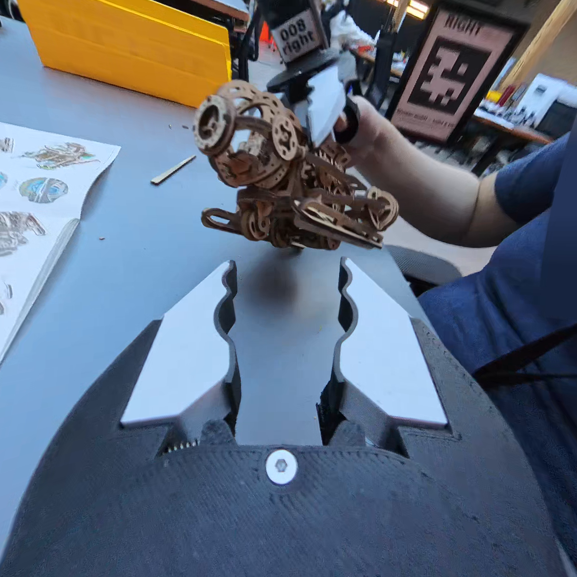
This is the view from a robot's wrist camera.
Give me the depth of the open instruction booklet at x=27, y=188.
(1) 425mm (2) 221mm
2
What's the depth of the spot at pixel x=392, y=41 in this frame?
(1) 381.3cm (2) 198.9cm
2
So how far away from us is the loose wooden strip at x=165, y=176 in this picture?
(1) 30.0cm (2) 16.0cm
1
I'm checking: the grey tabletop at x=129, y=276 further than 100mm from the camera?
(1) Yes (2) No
1
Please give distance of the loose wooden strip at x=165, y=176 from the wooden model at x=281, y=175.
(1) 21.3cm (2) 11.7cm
1
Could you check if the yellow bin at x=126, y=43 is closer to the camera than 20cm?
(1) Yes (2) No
2
